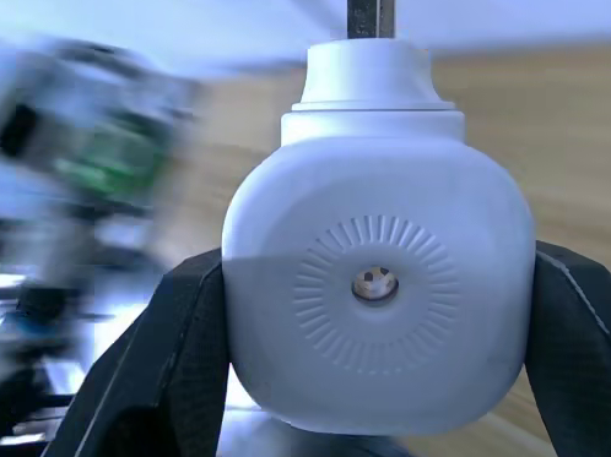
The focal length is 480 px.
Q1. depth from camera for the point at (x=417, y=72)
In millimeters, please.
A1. The depth is 89mm.

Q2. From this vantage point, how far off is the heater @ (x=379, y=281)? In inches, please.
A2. Roughly 3.5in from the viewpoint.

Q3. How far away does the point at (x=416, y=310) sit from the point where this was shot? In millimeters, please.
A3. I'd say 86mm.

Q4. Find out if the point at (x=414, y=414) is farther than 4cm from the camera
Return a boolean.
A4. True

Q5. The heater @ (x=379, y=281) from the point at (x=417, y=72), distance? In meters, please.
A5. roughly 0.040m

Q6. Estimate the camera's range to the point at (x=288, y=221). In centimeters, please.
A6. Close to 8.3cm.

